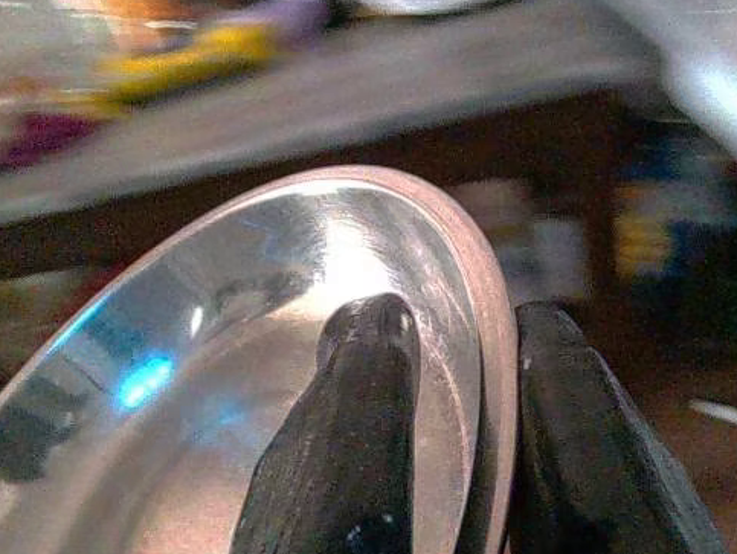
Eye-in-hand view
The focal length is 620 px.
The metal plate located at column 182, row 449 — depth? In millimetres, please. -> Around 186 millimetres
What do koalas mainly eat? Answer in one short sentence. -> Koalas mainly eat eucalyptus leaves.
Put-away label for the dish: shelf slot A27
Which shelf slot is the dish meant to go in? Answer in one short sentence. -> The dish is meant to go in shelf slot A27.
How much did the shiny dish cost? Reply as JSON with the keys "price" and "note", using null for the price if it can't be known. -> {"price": null, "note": "The photo can't show what the dish cost."}
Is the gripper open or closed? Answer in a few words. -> Closed on the dish's rim
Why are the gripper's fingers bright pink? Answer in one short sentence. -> The gripper's fingers are black, not bright pink.
